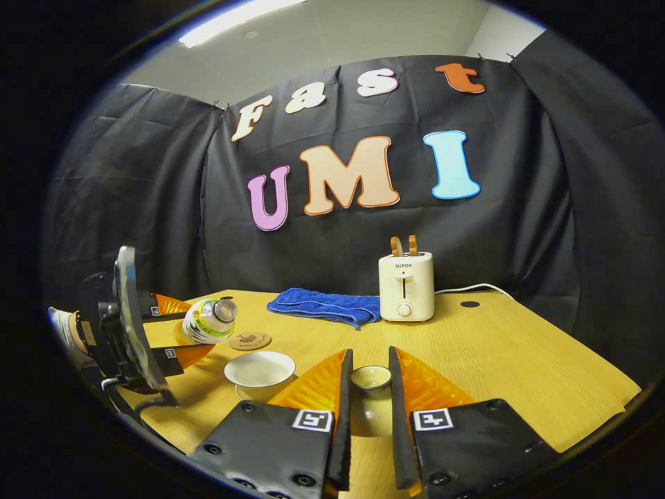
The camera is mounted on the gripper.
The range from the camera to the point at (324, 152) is 90 centimetres.
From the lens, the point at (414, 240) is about 56 centimetres away.
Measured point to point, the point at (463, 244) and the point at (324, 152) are 71 centimetres apart.
